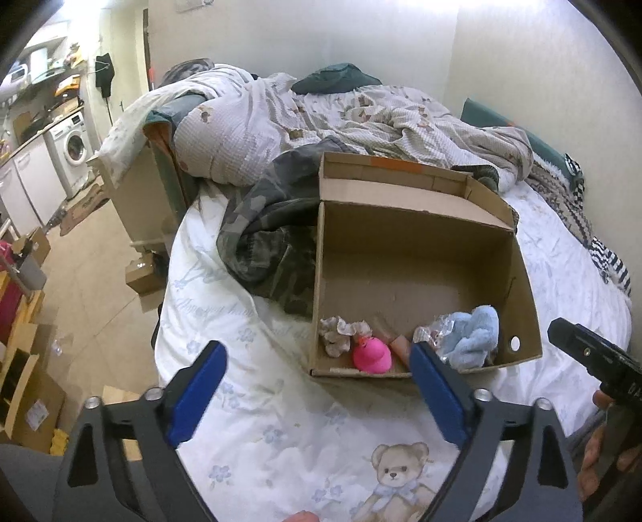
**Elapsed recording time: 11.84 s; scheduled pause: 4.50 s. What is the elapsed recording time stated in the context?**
11.84 s

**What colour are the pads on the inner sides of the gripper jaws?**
Dark blue

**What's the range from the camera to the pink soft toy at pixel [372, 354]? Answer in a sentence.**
Its depth is about 26.0 cm.

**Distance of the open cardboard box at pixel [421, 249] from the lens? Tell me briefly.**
Approximately 33.6 cm.

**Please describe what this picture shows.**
The picture shows an open cardboard box holding a few small items on an unmade bed, with gripper jaws in the foreground and a washing machine in the background.

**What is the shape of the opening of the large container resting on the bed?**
The opening is roughly rectangular.

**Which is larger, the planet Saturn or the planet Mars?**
Saturn is larger than Mars.

